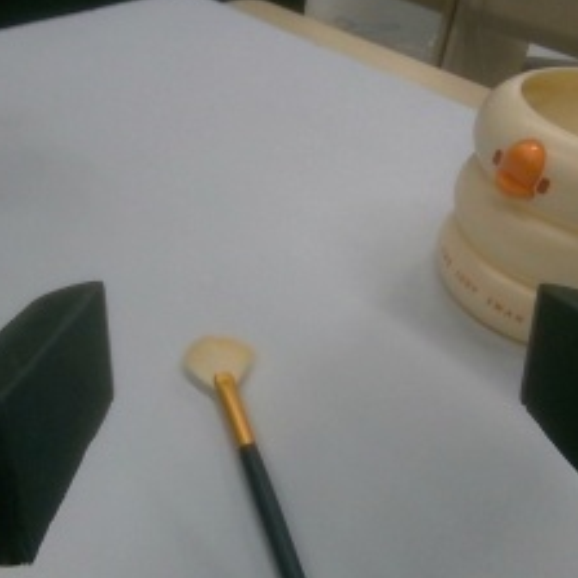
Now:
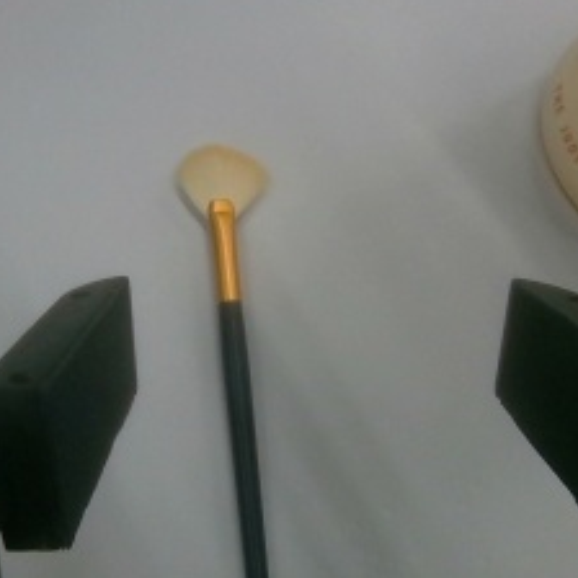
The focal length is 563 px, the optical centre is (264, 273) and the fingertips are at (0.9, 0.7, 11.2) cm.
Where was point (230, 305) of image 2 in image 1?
[248, 448]
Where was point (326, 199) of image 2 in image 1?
[303, 360]
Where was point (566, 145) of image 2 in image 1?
[463, 283]
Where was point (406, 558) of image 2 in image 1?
out of view
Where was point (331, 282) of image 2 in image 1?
[324, 418]
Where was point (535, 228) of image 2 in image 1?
[464, 347]
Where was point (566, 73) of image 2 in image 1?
[445, 239]
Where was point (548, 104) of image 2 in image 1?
[441, 262]
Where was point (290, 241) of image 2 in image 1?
[283, 395]
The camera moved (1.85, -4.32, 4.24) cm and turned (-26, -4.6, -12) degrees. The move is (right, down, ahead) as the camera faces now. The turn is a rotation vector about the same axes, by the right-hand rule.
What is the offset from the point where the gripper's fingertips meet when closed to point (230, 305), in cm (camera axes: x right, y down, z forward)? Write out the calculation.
In image 1: (248, 448)
Lens distortion: small
With the camera's turn undone = (248, 448) rotated by (26, 4.6, 12) degrees = (285, 186)
Shift in y = 186 - 305 = -119 px
Pixels from centre = 186 - 273 = -87 px
Depth = (focal length * move down - pixels from centre * move ahead) / shift = (563 * (-4.32) - (-87) * 4.24) / (-119) = (-2432.16 - (-368.88)) / (-119) = -2063.28 / (-119) = 17.3 cm
Right of the camera = (x - centre x) * depth / focal length = (230 - 264) * 17.3 / 563 = -1.0 cm
Down from the camera = (y - centre y) * depth / focal length = (305 - 273) * 17.3 / 563 = 1.0 cm
From the fingertips = (right, down, depth) - fingertips = (-1.0, 1.0, 17.3) - (0.9, 0.7, 11.2) = (-1.9, 0.3, 6.1) cm
If I closed now, would that point be between the fingertips? no
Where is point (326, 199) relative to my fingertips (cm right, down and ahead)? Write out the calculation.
In image 1: (303, 360)
Lens distortion: small
With the camera's turn undone = (303, 360) rotated by (26, 4.6, 12) degrees = (359, 112)
Shift in y = 112 - 199 = -87 px
Pixels from centre = 112 - 273 = -161 px
Depth = (focal length * move down - pixels from centre * move ahead) / shift = (563 * (-4.32) - (-161) * 4.24) / (-87) = (-2432.16 - (-682.64)) / (-87) = -1749.52 / (-87) = 20.1 cm
Right of the camera = (x - centre x) * depth / focal length = (326 - 264) * 20.1 / 563 = 2.2 cm
Down from the camera = (y - centre y) * depth / focal length = (199 - 273) * 20.1 / 563 = -2.6 cm
From the fingertips = (right, down, depth) - fingertips = (2.2, -2.6, 20.1) - (0.9, 0.7, 11.2) = (1.3, -3.3, 8.9) cm
If I closed now, would that point be between the fingertips? no
